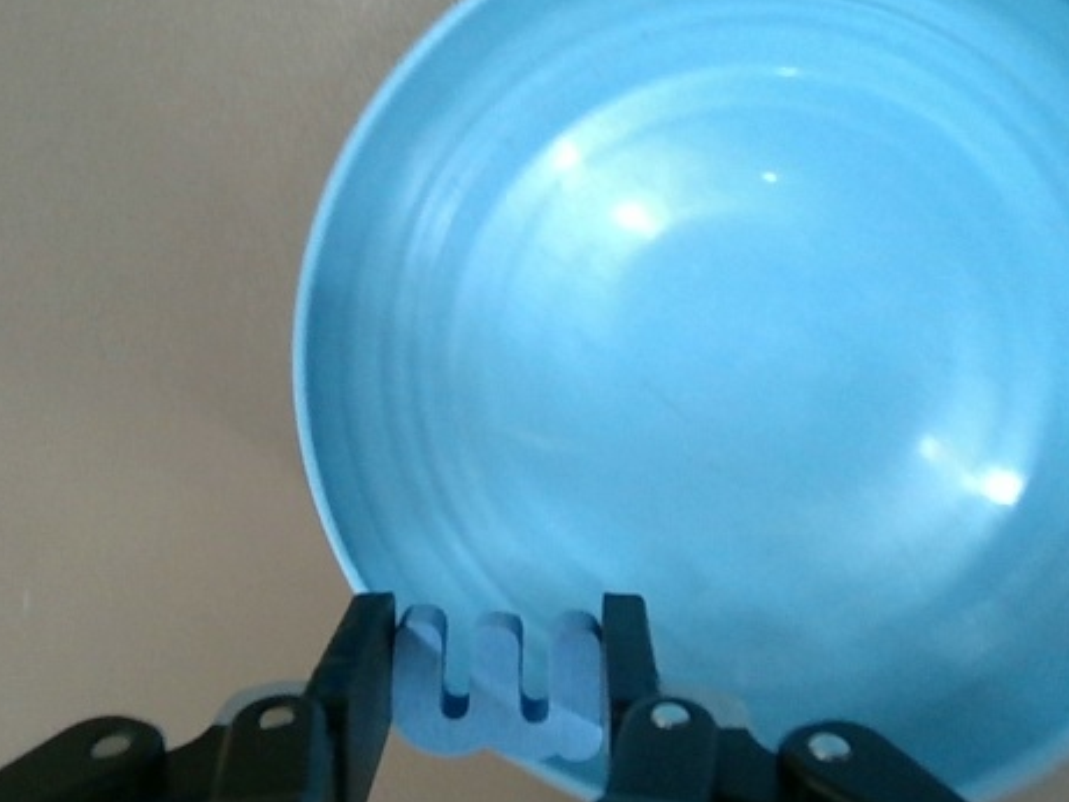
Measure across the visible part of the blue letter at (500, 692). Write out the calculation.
Actual size ≈ 2.1 cm
Edges: (498, 752), (504, 613)
Size in the image = sqrt((504 - 498)^2 + (752 - 613)^2) = 139 px
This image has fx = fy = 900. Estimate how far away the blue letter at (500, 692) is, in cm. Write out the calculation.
Distance = focal length * actual size / size in the image = 900 * 2.1 / 139 = 13.6 cm
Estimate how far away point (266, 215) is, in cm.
22.5
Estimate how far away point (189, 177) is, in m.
0.227
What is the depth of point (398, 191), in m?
0.203
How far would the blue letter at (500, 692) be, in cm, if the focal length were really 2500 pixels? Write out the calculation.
Distance = focal length * actual size / size in the image = 2500 * 2.1 / 139 = 37.8 cm
